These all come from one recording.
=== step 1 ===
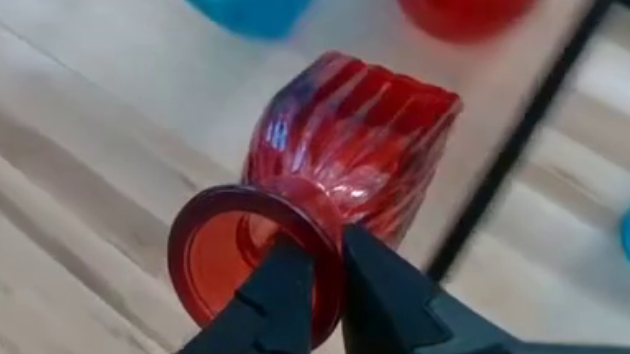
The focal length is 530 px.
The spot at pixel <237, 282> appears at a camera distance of 11.6 cm.
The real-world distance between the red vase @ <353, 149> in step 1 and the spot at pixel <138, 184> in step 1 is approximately 36.2 cm.
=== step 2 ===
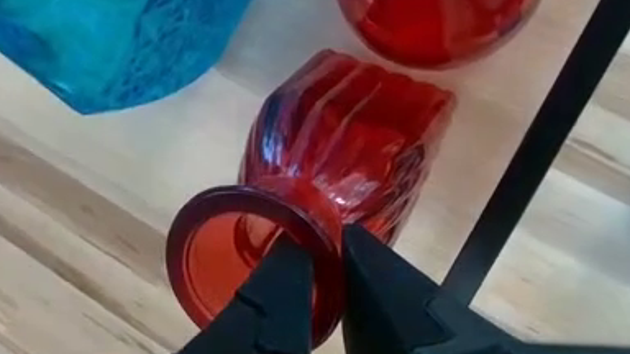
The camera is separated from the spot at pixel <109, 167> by 42.0 cm.
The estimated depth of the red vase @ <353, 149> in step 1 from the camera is 13.0 cm.
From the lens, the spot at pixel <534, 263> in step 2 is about 35.1 cm away.
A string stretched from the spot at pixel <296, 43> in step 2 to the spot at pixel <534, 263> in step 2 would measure 22.6 cm.
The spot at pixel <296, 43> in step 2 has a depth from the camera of 21.7 cm.
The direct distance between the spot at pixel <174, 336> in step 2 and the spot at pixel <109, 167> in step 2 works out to 14.7 cm.
